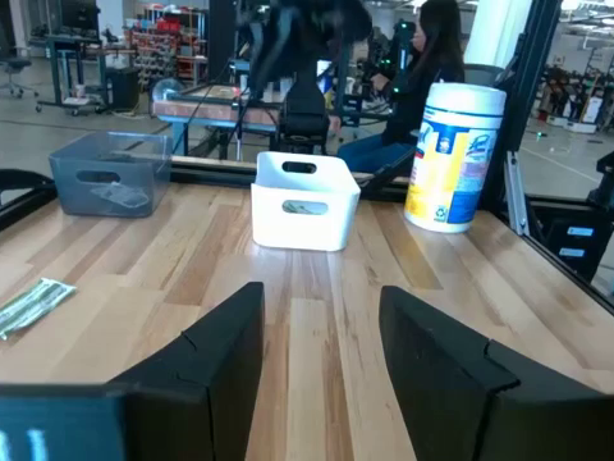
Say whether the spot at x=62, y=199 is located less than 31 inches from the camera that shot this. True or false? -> true
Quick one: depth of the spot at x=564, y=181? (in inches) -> About 118.4 inches.
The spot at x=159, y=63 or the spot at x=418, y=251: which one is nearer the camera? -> The spot at x=418, y=251, I think.
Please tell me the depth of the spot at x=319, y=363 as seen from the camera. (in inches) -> Around 13.7 inches.
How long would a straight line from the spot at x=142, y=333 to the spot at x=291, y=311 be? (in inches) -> It's about 5.5 inches.
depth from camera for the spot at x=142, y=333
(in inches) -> Approximately 14.1 inches.
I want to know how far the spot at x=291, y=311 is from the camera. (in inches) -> The camera is 16.3 inches from the spot at x=291, y=311.
